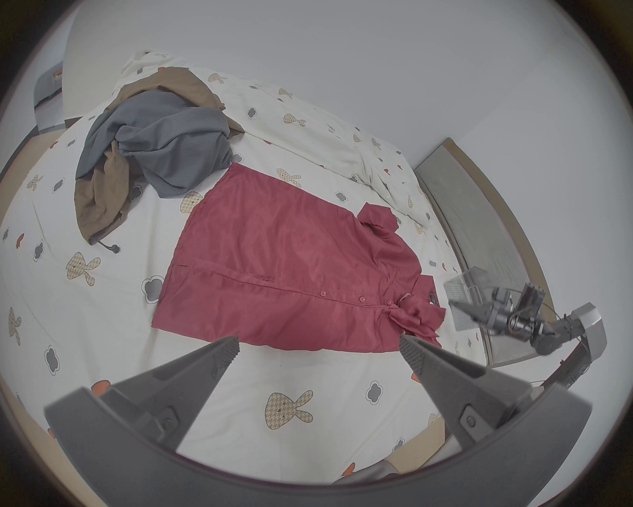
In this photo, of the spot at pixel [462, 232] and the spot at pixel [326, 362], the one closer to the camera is the spot at pixel [326, 362].
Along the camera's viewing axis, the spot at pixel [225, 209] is 30.6 centimetres out.
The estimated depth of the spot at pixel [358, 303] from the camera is 34.9 centimetres.
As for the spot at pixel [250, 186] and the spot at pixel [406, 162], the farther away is the spot at pixel [406, 162].
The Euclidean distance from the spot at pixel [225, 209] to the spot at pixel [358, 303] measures 33.0 centimetres.
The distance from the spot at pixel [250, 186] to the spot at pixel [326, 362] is 38.9 centimetres.
